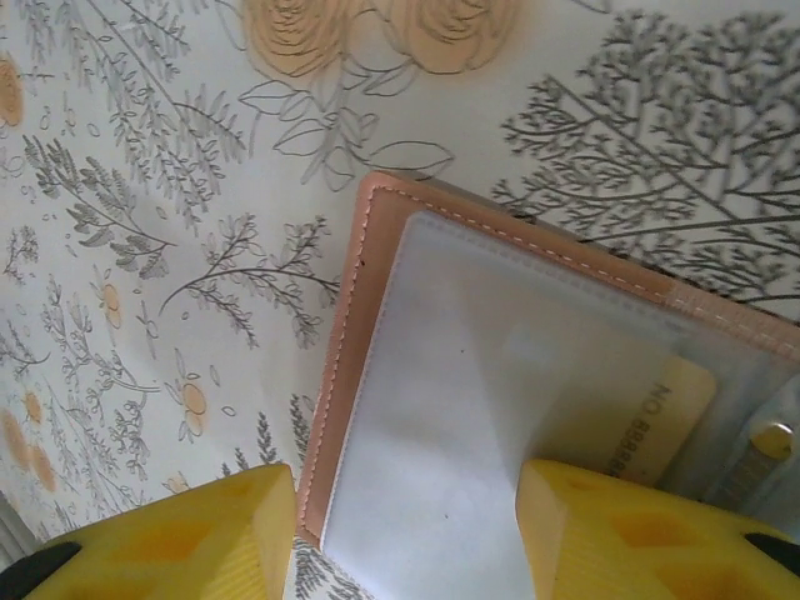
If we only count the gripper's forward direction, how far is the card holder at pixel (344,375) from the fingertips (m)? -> About 0.030 m, forward only.
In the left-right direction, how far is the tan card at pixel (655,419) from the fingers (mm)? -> Approximately 40 mm to the right.
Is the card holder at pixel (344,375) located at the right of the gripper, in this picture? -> no
